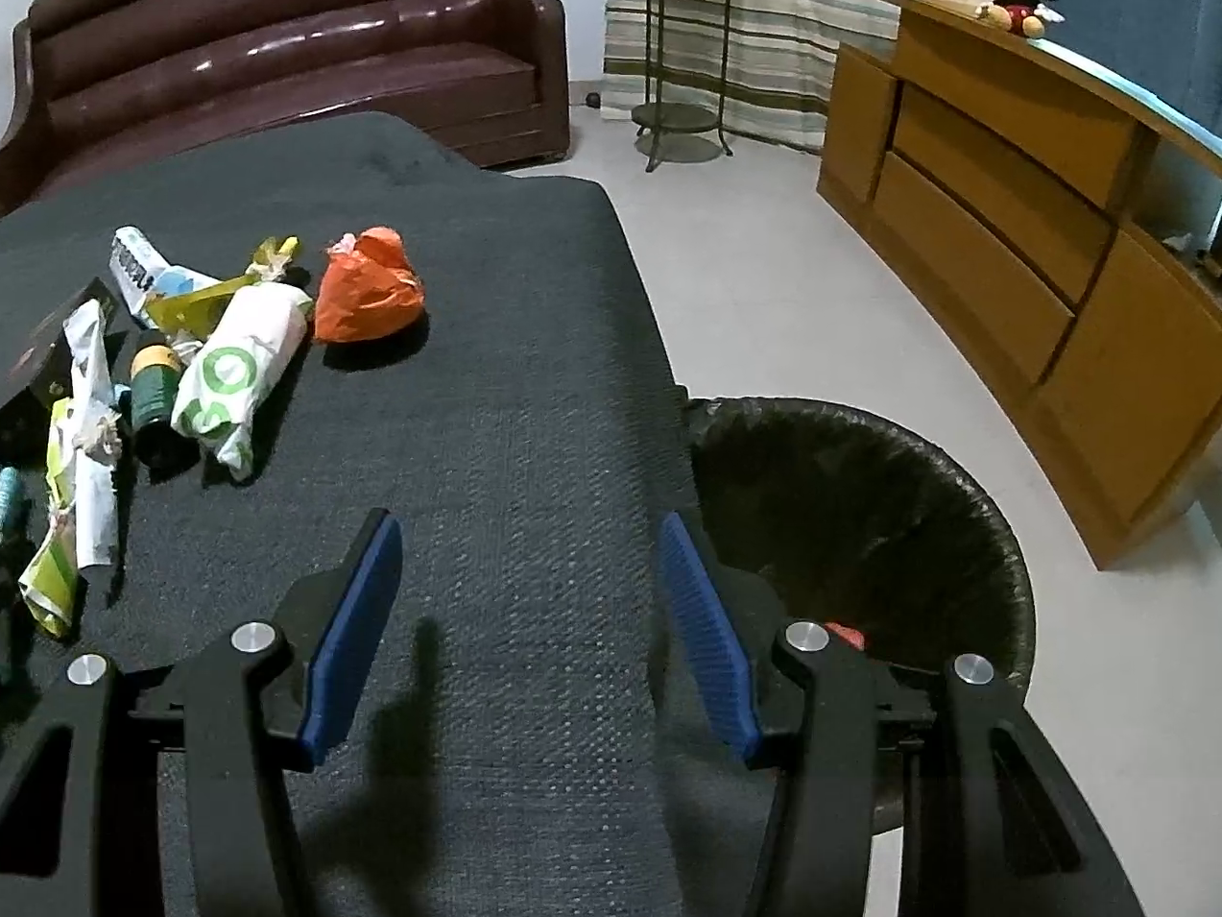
Would it be wrong to say the part of the wooden cabinet @ column 1033, row 237 is in the right half of the picture? Return JSON.
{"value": "no"}

To drop the black-lined trash bin @ column 870, row 506 out of the shot soonest, which way should the camera pan, left or right? Return JSON.
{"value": "left"}

